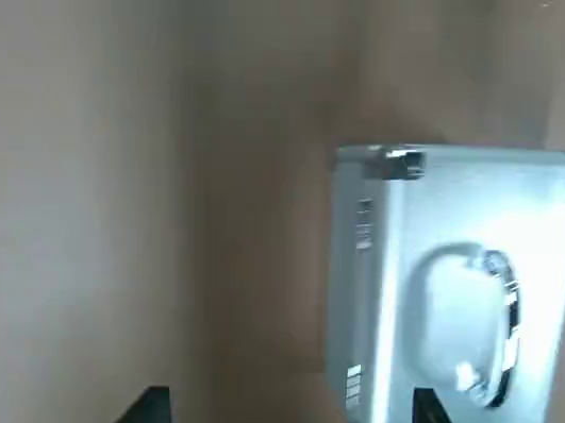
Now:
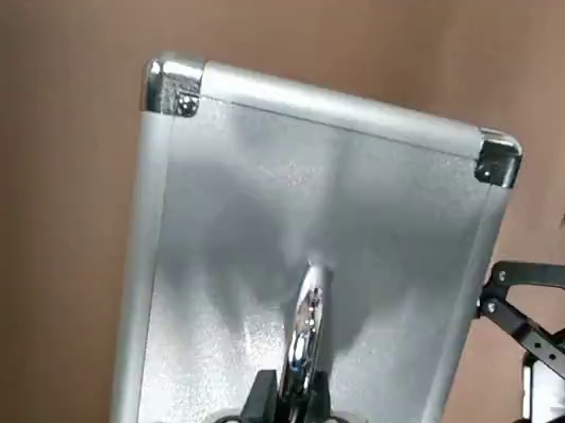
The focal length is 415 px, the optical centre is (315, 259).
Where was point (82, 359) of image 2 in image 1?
[278, 349]
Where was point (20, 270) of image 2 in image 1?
[233, 291]
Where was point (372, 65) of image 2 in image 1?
[460, 95]
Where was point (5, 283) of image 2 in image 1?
[225, 302]
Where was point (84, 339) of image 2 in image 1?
[278, 334]
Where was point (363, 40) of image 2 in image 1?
[451, 78]
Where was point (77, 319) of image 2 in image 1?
[272, 320]
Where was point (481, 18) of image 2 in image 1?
[539, 39]
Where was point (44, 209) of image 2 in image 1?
[245, 246]
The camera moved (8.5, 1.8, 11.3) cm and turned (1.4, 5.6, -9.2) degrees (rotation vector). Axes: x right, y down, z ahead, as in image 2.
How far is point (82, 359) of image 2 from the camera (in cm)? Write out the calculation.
In image 1: (278, 349)
Lens distortion: small
With the camera's turn undone = (278, 349) rotated by (-1.4, -5.6, 9.2) degrees = (221, 351)
Parallax in x = 221 - 82 = 139 px
Pixels from centre = 221 - 315 = -94 px
Depth = (focal length · move right - pixels from centre · move ahead) / parallax = (415 · 8.5 - (-94) · 11.3) / 139 = (3527.5 - (-1062.2)) / 139 = 4589.7 / 139 = 33.0 cm
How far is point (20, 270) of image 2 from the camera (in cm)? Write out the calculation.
In image 1: (233, 291)
Lens distortion: small
With the camera's turn undone = (233, 291) rotated by (-1.4, -5.6, 9.2) degrees = (185, 285)
Parallax in x = 185 - 20 = 165 px
Pixels from centre = 185 - 315 = -130 px
Depth = (focal length · move right - pixels from centre · move ahead) / parallax = (415 · 8.5 - (-130) · 11.3) / 165 = (3527.5 - (-1469)) / 165 = 4996.5 / 165 = 30.3 cm
